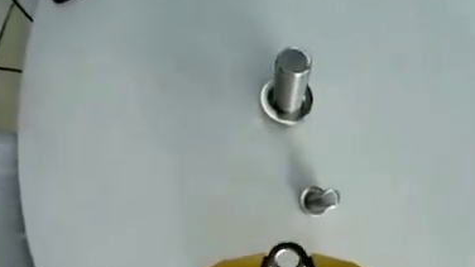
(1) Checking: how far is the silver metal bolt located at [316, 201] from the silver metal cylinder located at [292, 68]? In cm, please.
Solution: 9.0
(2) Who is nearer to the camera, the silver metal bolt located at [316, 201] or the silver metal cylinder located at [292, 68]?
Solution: silver metal cylinder
